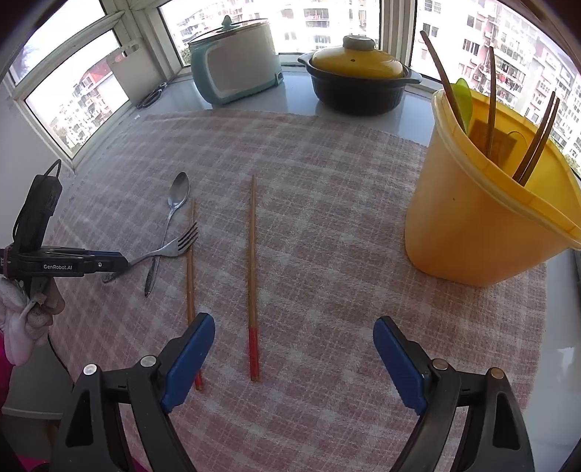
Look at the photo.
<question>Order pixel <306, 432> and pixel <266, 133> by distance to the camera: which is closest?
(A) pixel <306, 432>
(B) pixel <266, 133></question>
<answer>(A)</answer>
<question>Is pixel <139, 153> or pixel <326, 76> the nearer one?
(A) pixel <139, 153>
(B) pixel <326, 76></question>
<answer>(B)</answer>
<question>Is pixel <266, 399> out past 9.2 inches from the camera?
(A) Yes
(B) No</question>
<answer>(B)</answer>
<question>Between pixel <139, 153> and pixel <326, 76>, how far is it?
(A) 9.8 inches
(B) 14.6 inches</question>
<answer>(B)</answer>
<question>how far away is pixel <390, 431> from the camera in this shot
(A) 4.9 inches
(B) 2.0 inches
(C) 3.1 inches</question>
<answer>(A)</answer>
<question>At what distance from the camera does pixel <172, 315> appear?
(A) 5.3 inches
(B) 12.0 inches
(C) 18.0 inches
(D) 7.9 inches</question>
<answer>(D)</answer>
